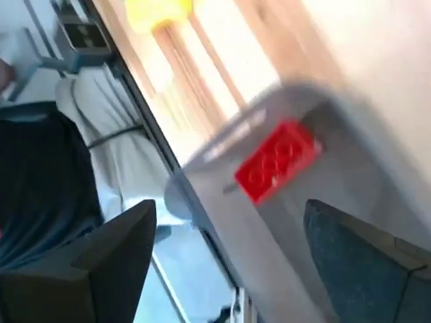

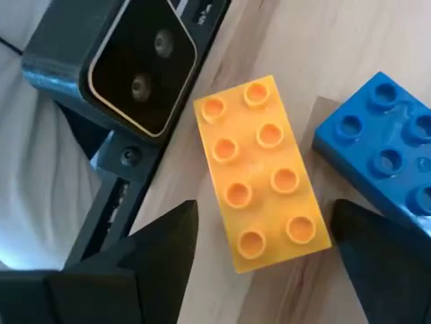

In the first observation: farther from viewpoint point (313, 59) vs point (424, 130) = Point (313, 59)
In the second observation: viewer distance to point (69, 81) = 0.081 metres
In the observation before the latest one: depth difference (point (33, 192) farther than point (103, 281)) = 0.434 metres
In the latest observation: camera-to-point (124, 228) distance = 0.112 metres
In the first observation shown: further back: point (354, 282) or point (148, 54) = Point (148, 54)
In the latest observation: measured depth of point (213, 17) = 0.121 metres
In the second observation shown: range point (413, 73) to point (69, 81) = 0.112 metres
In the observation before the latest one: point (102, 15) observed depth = 0.320 metres
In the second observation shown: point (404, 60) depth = 0.100 metres
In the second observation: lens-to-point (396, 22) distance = 0.104 metres
